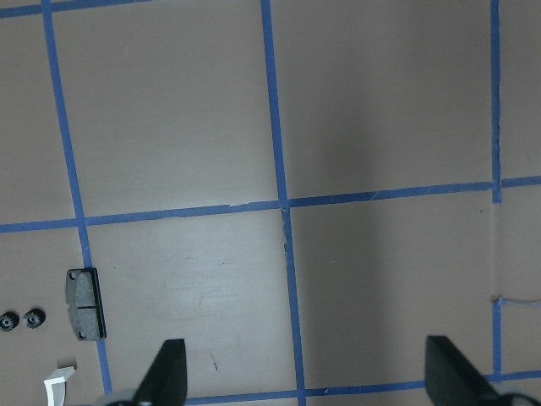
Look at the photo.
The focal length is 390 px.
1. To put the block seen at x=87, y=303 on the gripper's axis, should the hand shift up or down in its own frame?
Down.
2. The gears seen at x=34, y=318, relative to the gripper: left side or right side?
Left.
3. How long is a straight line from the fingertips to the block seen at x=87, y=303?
~38.6 centimeters.
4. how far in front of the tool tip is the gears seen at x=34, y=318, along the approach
~30.2 centimeters.
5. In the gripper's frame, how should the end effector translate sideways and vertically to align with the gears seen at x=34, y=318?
Left 30.5 centimeters; down 11.6 centimeters.
